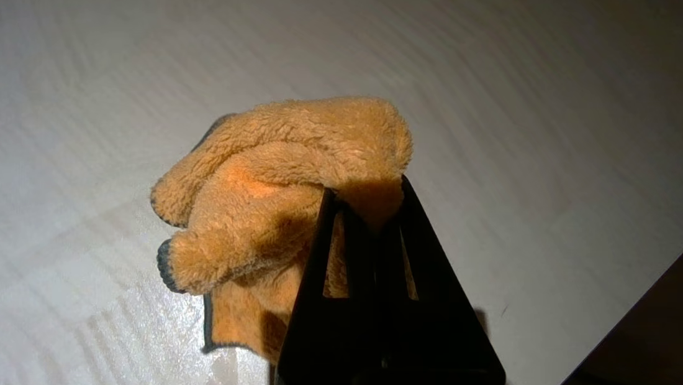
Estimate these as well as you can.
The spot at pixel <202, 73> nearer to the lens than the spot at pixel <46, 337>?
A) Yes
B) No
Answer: B
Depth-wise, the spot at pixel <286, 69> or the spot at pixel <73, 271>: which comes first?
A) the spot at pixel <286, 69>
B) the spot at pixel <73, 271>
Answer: B
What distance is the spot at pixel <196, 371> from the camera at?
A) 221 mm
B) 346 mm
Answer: A
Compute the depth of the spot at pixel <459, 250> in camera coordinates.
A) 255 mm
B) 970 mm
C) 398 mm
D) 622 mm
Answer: A
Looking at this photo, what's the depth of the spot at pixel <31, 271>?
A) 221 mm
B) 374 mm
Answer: A
